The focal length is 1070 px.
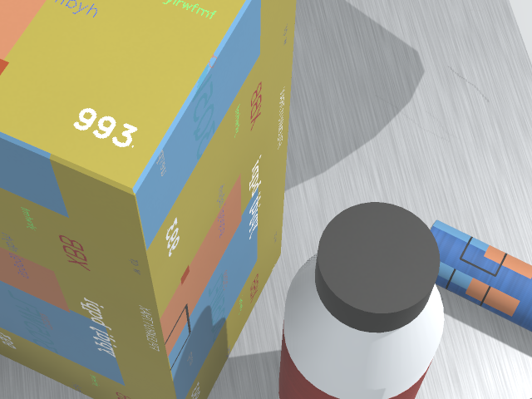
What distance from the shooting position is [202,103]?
22.0cm

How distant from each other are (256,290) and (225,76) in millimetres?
156

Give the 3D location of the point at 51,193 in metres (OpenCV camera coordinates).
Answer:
(-0.045, -0.001, 0.221)

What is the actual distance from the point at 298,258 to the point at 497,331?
76 mm

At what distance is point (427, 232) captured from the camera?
26.4 cm

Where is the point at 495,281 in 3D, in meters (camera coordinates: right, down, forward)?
(0.079, 0.028, 0.368)

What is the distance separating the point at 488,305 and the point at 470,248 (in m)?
0.021

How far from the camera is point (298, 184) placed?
407 mm

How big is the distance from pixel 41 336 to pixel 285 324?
80 mm

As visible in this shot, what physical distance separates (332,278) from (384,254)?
0.047 ft

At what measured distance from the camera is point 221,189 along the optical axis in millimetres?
266

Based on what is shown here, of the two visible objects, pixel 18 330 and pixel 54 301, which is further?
pixel 18 330

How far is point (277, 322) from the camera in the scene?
0.381 m

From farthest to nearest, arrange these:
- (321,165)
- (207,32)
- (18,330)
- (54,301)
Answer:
(321,165)
(18,330)
(54,301)
(207,32)

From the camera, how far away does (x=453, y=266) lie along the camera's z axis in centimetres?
37.1

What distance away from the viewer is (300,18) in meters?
0.444

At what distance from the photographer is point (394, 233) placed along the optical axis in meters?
0.264

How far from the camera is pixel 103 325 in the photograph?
0.285 m

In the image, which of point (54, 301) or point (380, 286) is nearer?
point (380, 286)

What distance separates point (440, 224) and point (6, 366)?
16.1 cm

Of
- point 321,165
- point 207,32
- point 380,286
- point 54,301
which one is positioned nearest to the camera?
point 207,32

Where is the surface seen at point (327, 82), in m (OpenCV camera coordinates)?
(0.025, -0.047, 0.429)
